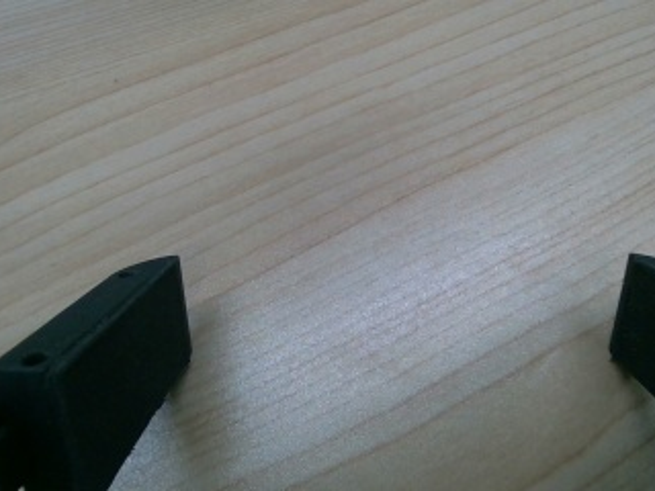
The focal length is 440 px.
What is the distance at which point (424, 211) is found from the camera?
0.152 m

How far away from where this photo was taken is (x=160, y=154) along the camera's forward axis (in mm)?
168

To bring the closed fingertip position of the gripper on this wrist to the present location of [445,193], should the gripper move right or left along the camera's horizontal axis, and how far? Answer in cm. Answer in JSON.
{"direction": "right", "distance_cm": 2.6}

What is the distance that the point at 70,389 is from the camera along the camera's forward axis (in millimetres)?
63

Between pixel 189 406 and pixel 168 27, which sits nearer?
pixel 189 406

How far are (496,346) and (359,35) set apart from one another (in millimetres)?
143

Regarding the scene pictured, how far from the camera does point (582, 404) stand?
0.398ft

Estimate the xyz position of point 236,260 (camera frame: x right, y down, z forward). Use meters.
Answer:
(-0.030, 0.005, 0.147)

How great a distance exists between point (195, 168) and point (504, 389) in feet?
0.417

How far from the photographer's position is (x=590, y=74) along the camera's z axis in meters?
0.179

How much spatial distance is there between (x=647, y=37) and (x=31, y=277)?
261mm

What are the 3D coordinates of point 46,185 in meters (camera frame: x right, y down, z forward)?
(-0.101, -0.022, 0.164)

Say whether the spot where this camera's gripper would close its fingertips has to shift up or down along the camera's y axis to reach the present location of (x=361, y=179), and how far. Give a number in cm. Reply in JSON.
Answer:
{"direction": "up", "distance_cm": 3.0}

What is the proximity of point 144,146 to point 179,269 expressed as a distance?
0.094 metres

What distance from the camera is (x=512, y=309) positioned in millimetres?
135

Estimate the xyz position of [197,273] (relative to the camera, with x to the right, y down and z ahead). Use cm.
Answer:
(-4.2, 0.9, 14.6)

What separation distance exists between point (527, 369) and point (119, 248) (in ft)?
0.441

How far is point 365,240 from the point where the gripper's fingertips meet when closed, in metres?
0.037

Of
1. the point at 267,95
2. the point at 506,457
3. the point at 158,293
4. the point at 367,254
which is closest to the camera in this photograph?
the point at 158,293

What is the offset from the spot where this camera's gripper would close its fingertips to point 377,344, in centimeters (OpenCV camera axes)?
(-0.1, 2.3, 2.0)

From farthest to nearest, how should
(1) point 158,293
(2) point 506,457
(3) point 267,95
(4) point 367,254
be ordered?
1. (3) point 267,95
2. (4) point 367,254
3. (2) point 506,457
4. (1) point 158,293

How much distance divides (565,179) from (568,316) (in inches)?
2.06

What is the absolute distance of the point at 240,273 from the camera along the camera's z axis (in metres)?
0.145

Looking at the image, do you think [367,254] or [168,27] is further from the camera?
[168,27]

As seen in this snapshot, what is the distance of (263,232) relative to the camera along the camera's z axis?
151 mm

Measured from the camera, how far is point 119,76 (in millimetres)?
188
